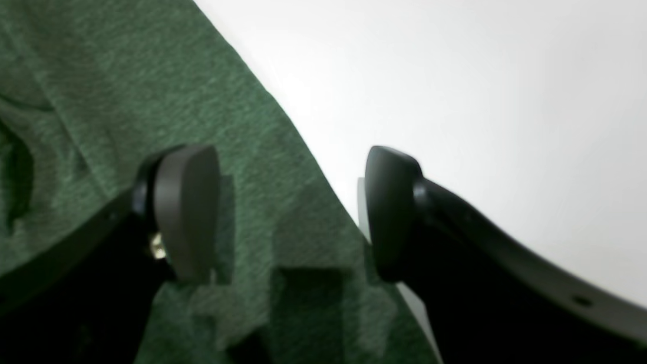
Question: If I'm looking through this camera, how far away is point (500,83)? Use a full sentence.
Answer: In this image, the depth of point (500,83) is roughly 16.2 centimetres.

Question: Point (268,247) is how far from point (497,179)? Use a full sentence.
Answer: The distance of point (497,179) from point (268,247) is about 11.3 centimetres.

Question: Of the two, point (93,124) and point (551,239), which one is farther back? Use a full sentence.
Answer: Between point (93,124) and point (551,239), the greater distance from the camera belongs to point (551,239).

